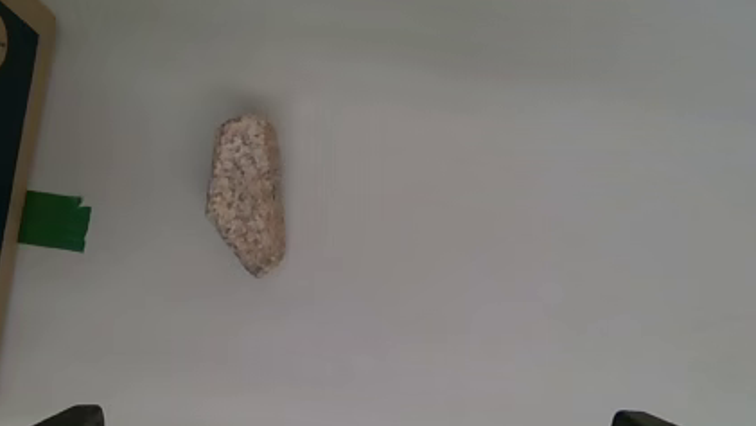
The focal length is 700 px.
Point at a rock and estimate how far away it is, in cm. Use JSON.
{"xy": [243, 204], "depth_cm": 30.5}
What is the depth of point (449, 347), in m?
0.329
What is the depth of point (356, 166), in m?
0.333
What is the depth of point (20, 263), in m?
0.342
